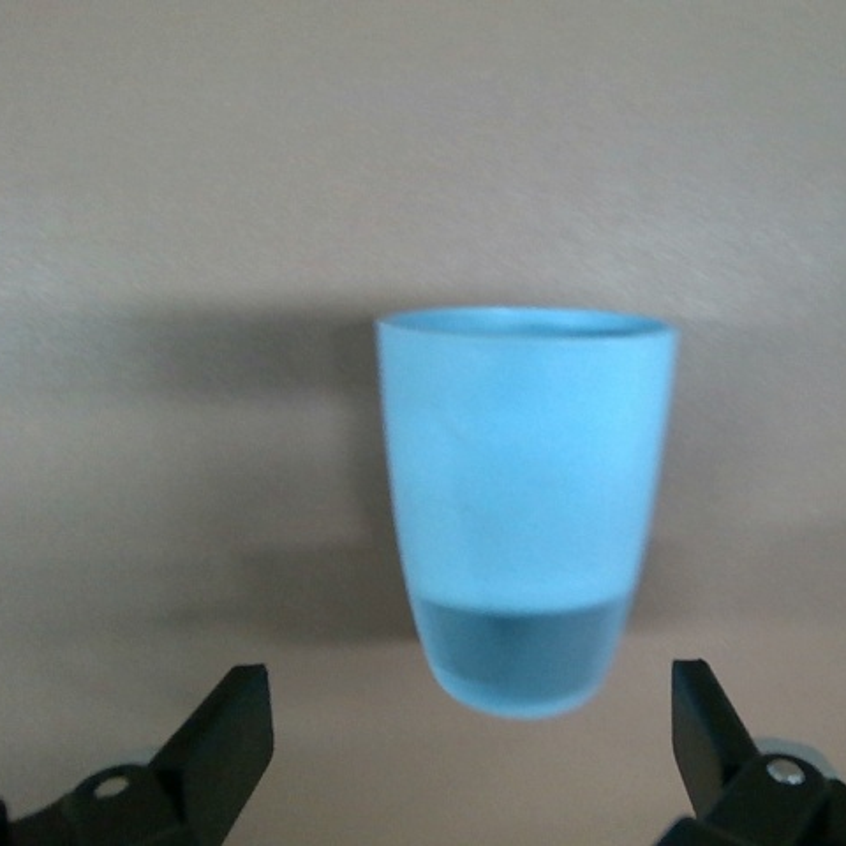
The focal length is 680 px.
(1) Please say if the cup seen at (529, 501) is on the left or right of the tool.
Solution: Right
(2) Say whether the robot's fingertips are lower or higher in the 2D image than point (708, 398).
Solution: Lower
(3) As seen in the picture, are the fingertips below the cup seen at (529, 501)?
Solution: Yes
